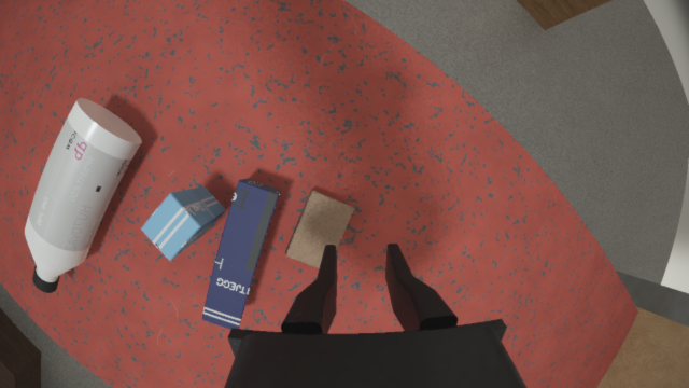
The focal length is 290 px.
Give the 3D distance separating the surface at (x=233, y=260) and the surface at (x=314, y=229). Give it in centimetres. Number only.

7.1

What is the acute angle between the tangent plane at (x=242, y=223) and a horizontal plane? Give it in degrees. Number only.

0

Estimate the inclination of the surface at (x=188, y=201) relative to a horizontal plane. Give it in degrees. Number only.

90

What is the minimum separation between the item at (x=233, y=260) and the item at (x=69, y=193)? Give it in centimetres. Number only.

9.4

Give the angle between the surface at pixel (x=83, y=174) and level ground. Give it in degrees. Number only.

37

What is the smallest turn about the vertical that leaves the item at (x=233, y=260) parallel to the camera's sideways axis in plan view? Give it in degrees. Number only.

70

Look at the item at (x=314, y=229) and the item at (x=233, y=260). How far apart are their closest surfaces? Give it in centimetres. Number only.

2.0

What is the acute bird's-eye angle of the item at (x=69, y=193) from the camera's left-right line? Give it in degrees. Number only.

53

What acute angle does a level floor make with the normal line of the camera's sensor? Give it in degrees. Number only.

78

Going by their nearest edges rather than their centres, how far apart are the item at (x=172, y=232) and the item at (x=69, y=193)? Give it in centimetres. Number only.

5.5

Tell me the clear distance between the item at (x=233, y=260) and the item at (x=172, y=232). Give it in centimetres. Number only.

0.9

